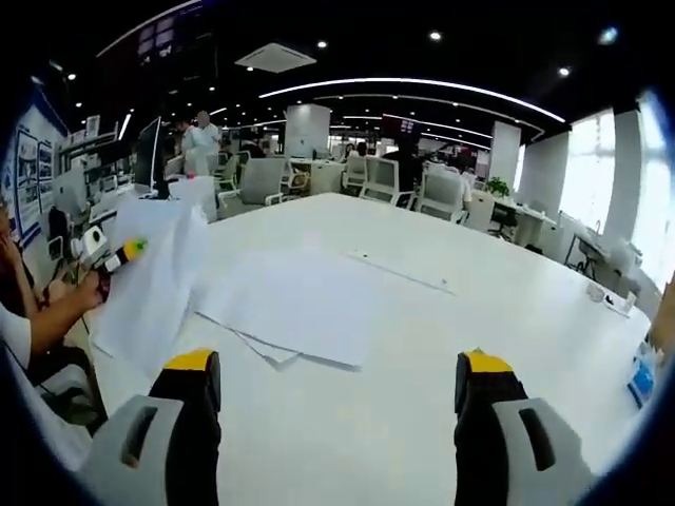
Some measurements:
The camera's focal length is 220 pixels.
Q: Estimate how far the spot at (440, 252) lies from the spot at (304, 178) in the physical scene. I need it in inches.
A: My estimate is 129.7 inches.
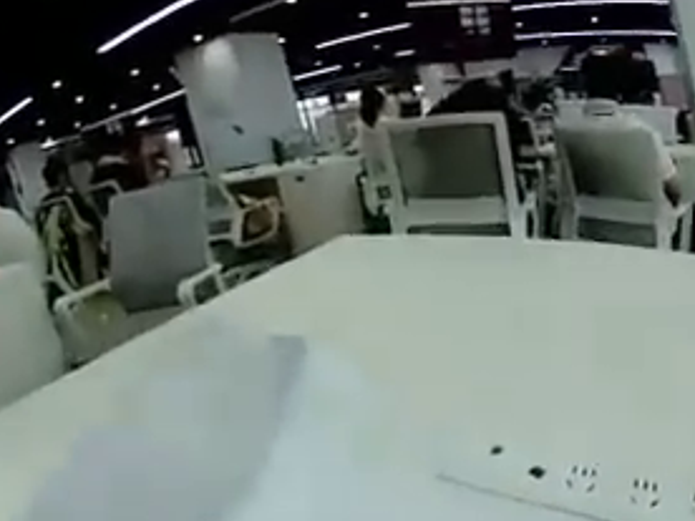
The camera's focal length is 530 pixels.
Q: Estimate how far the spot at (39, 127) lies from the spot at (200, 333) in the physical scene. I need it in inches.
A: My estimate is 209.8 inches.
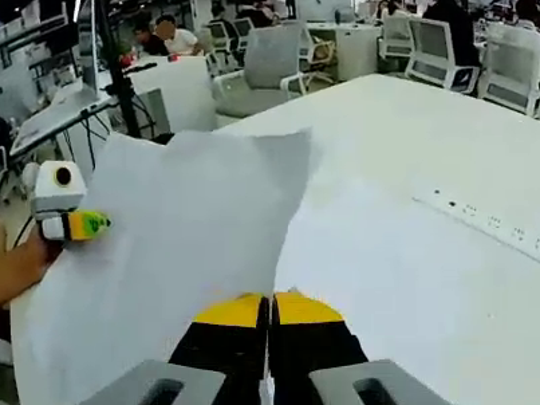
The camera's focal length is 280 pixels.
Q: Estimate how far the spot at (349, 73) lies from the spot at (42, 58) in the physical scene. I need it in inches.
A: My estimate is 182.5 inches.
